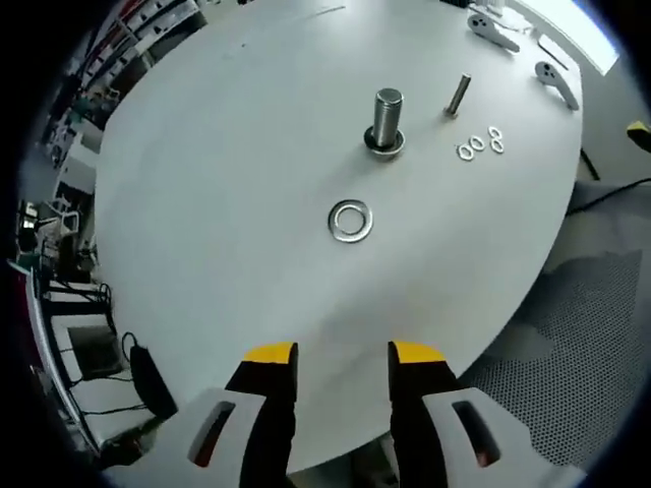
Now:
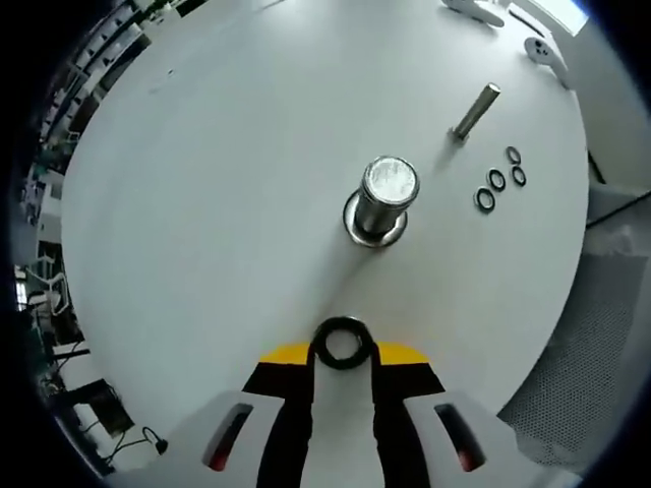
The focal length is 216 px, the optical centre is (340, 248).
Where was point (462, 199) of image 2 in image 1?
[446, 149]
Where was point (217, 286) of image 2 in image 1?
[261, 176]
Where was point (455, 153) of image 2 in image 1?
[447, 122]
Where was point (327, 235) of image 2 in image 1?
[349, 151]
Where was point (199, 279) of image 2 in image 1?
[248, 171]
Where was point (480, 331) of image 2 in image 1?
[459, 245]
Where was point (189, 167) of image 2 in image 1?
[258, 105]
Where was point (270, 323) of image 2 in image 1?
[295, 202]
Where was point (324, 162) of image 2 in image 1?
[356, 113]
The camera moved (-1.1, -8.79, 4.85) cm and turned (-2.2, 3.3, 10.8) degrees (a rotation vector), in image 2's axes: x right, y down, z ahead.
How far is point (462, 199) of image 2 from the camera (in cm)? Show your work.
Same point in image 1: (446, 149)
Lens distortion: too large to triangulate
Estimated depth ≈ 13.2 cm
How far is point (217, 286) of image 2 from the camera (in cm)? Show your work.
Same point in image 1: (261, 176)
Lens distortion: too large to triangulate
Estimated depth ≈ 13.5 cm
